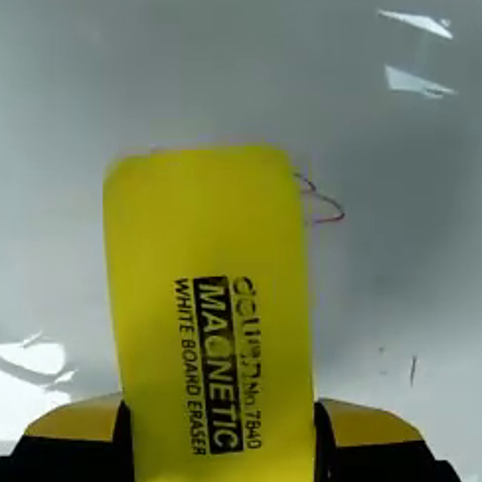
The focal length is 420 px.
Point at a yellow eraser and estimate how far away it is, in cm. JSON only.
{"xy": [202, 224], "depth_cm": 9.8}
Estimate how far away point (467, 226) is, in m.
0.195
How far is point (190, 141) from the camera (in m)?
0.189
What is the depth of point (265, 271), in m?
0.097
